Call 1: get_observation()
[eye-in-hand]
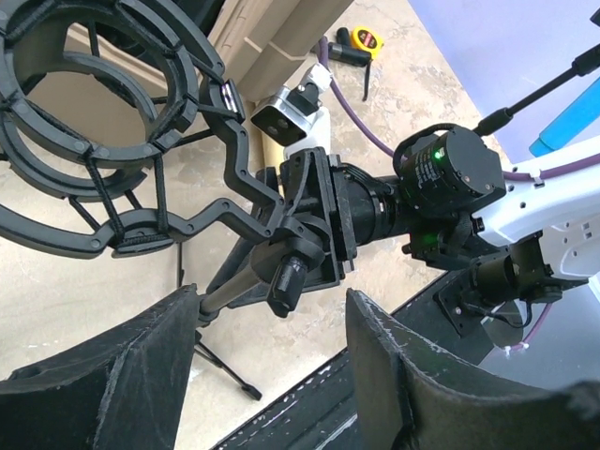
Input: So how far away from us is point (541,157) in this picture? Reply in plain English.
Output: Estimated at 33.5 cm.
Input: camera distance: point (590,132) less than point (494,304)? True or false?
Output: false
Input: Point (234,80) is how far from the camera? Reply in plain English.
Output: Point (234,80) sits about 27.1 cm away.
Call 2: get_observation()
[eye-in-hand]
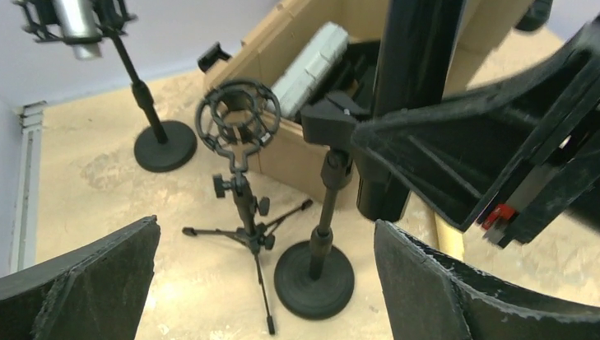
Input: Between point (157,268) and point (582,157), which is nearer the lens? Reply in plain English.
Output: Point (582,157), it seems.
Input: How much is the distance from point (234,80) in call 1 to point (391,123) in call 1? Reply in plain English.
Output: ~44.5 cm
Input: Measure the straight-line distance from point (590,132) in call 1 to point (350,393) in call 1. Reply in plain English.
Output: Roughly 60.1 cm.
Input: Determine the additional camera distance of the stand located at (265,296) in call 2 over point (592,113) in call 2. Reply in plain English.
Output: Roughly 33.0 cm farther from the camera.
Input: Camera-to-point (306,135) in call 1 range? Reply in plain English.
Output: The depth is 32.6 cm.
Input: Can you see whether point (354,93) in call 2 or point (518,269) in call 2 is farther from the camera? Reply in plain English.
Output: My answer is point (354,93) in call 2.
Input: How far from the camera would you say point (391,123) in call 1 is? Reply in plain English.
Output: I'd say 66.5 cm.
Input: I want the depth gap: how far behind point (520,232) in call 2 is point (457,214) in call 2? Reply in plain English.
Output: Looks like 2.7 cm.
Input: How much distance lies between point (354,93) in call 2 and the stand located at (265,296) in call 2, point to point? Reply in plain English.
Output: ~36.8 cm
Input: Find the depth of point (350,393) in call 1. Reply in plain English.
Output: The camera is 46.0 cm from point (350,393) in call 1.
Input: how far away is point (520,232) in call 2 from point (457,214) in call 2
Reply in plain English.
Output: They're about 3.2 cm apart.
